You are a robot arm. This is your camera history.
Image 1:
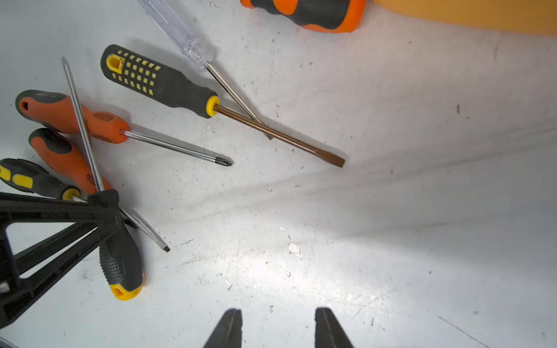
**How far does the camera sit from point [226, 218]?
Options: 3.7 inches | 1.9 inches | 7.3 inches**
7.3 inches

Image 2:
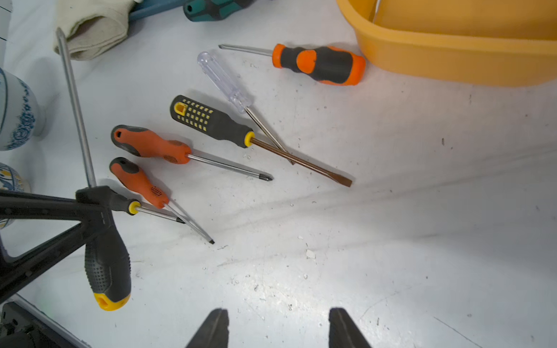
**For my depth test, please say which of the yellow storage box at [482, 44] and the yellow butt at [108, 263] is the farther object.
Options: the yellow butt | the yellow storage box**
the yellow butt

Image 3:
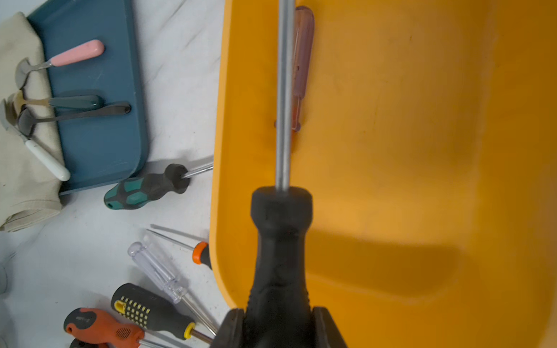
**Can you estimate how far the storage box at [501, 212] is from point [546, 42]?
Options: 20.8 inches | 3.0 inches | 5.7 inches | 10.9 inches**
3.0 inches

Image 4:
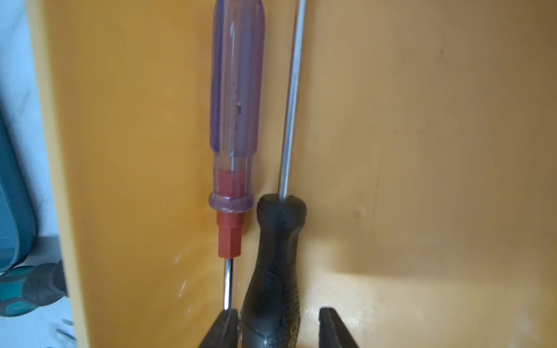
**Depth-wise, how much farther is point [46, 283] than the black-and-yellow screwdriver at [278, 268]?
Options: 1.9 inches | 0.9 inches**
1.9 inches

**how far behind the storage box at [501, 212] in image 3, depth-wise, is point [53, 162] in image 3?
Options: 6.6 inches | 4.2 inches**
6.6 inches

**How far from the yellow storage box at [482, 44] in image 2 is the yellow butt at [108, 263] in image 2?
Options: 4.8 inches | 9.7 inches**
9.7 inches

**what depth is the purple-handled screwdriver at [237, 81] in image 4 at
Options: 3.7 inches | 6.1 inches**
3.7 inches

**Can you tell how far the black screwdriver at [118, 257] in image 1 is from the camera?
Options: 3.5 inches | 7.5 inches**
7.5 inches

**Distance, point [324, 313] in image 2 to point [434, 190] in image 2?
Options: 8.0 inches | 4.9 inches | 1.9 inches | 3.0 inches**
4.9 inches

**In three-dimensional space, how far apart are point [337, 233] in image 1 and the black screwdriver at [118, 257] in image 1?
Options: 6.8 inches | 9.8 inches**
6.8 inches

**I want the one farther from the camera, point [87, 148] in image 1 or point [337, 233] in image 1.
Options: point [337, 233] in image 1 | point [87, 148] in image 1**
point [87, 148] in image 1

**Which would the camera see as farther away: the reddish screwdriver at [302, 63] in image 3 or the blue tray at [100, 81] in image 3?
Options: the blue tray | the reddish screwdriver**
the blue tray

